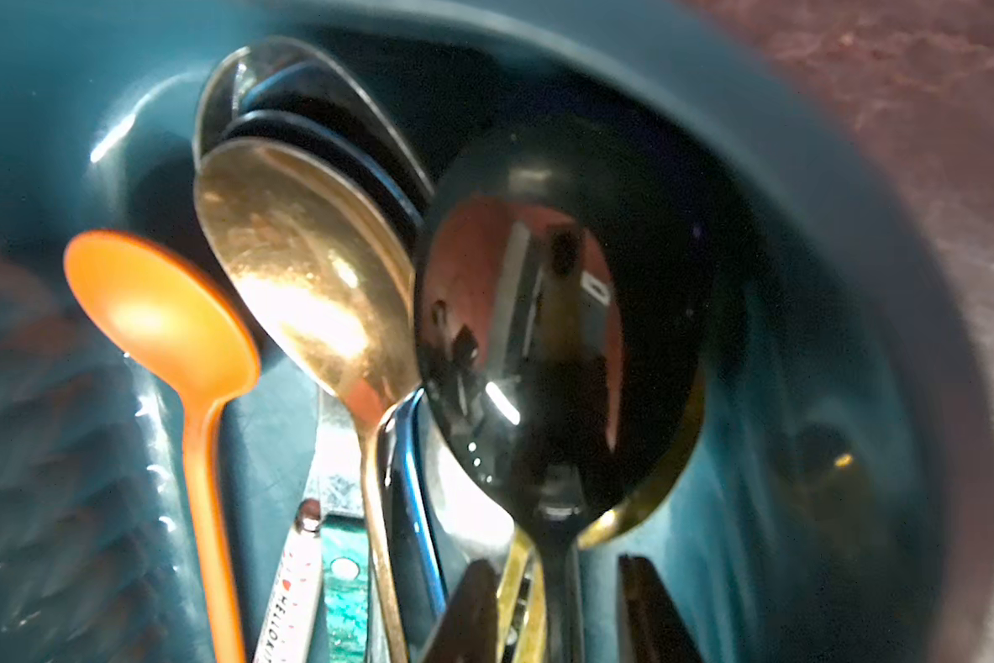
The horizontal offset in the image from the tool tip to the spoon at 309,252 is 1.5 inches left.
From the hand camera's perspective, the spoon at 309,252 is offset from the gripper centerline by 2.0 inches up.
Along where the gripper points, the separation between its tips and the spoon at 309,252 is 0.6 inches.
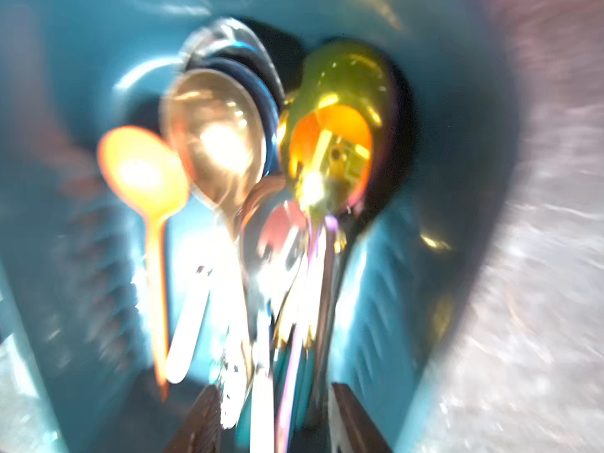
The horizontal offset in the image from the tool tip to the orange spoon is 2.4 inches left.
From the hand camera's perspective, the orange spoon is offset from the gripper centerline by 2.2 inches up.
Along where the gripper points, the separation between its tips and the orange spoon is 2.7 inches.
